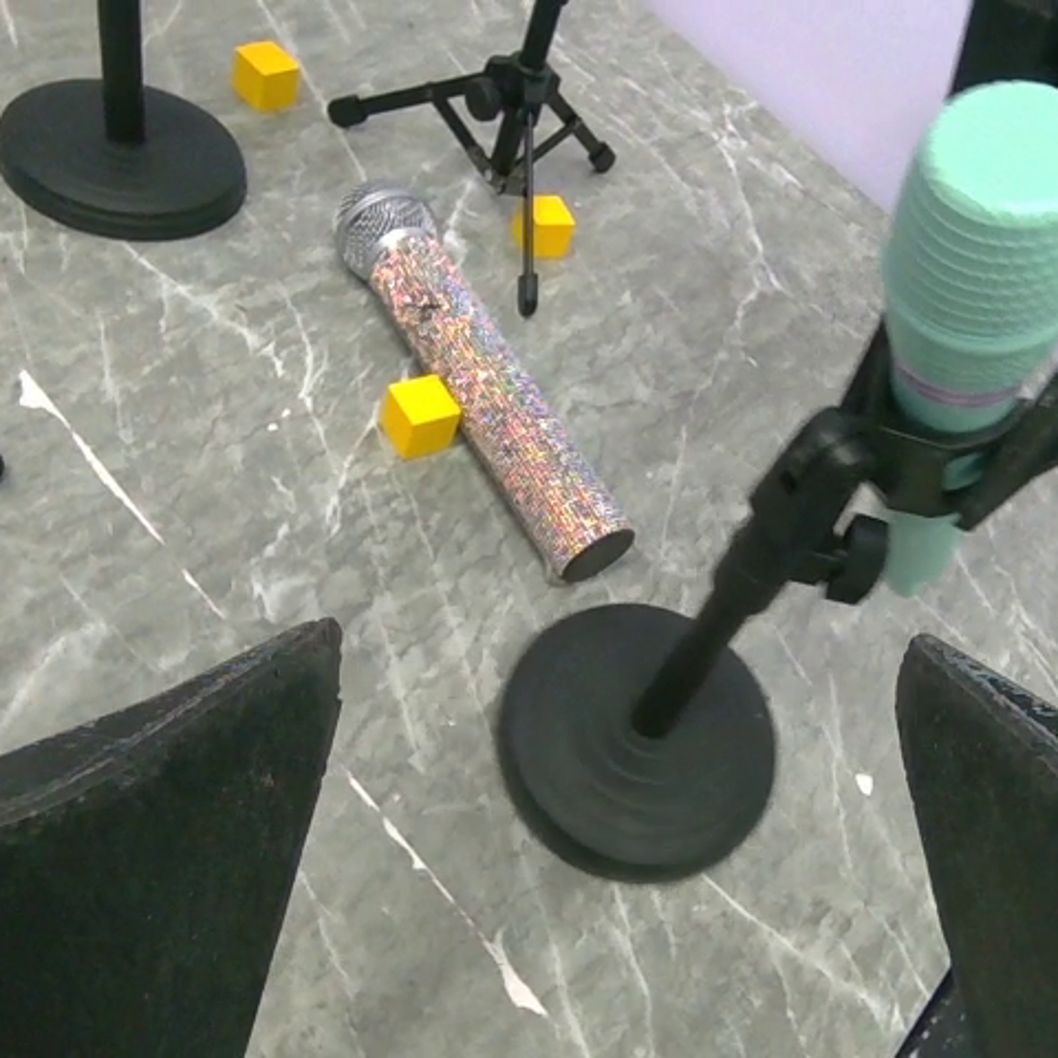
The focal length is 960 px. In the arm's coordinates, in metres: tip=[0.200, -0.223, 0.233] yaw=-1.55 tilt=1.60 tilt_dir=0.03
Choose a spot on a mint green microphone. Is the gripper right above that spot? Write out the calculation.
Mint green microphone: at (1006, 197)
Where the gripper would land: (387, 1007)
Offset right in the picture ≈ 0.054 m
Offset up in the picture ≈ 0.079 m
Picture right, in the arm's axes = (cos(yaw), sin(yaw)) = (cos(-1.55), sin(-1.55)) = (0.021, -1.000)
Picture up, in the arm's axes = (-sin(yaw), cos(yaw)) = (1.000, 0.021)
Move = offset right × picture right + offset up × picture up = 0.054 × (0.021, -1.000) + 0.079 × (1.000, 0.021) = (0.080, -0.052) m
Goal = tip + move = (0.200, -0.223) + (0.080, -0.052) = (0.280, -0.275) m
Distance to move = √(0.080² + (-0.052)²) = 0.095 m
Lined up (within 0.02 m)? 0.095 ≥ 0.02, so no
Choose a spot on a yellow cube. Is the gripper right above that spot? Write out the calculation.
Yellow cube: at (422, 413)
Where the gripper would land: (387, 1007)
Offset right in the picture ≈ -0.034 m (measured parallel to the ground, though from here the point appears right of the landing spot)
Offset up in the picture ≈ 0.232 m
Picture right, in the arm's axes = (cos(yaw), sin(yaw)) = (cos(-1.55), sin(-1.55)) = (0.021, -1.000)
Picture up, in the arm's axes = (-sin(yaw), cos(yaw)) = (1.000, 0.021)
Move = offset right × picture right + offset up × picture up = -0.034 × (0.021, -1.000) + 0.232 × (1.000, 0.021) = (0.231, 0.039) m
Goal = tip + move = (0.200, -0.223) + (0.231, 0.039) = (0.431, -0.184) m
Distance to move = √(0.231² + 0.039²) = 0.234 m
Lined up (within 0.02 m)? 0.234 ≥ 0.02, so no
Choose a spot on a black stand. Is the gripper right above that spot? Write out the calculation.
Black stand: at (131, 175)
Where the gripper would land: (387, 1007)
Offset right in the picture ≈ -0.193 m
Offset up in the picture ≈ 0.341 m
Picture right, in the arm's axes = (cos(yaw), sin(yaw)) = (cos(-1.55), sin(-1.55)) = (0.021, -1.000)
Picture up, in the arm's axes = (-sin(yaw), cos(yaw)) = (1.000, 0.021)
Move = offset right × picture right + offset up × picture up = -0.193 × (0.021, -1.000) + 0.341 × (1.000, 0.021) = (0.337, 0.200) m
Goal = tip + move = (0.200, -0.223) + (0.337, 0.200) = (0.537, -0.023) m
Distance to move = √(0.337² + 0.200²) = 0.392 m
Lined up (within 0.02 m)? 0.392 ≥ 0.02, so no
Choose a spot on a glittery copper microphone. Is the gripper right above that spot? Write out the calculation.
Glittery copper microphone: at (389, 247)
Where the gripper would land: (387, 1007)
Offset right in the picture ≈ -0.068 m
Offset up in the picture ≈ 0.318 m
Picture right, in the arm's axes = (cos(yaw), sin(yaw)) = (cos(-1.55), sin(-1.55)) = (0.021, -1.000)
Picture up, in the arm's axes = (-sin(yaw), cos(yaw)) = (1.000, 0.021)
Move = offset right × picture right + offset up × picture up = -0.068 × (0.021, -1.000) + 0.318 × (1.000, 0.021) = (0.317, 0.075) m
Goal = tip + move = (0.200, -0.223) + (0.317, 0.075) = (0.517, -0.148) m
Distance to move = √(0.317² + 0.075²) = 0.326 m
Lined up (within 0.02 m)? 0.326 ≥ 0.02, so no
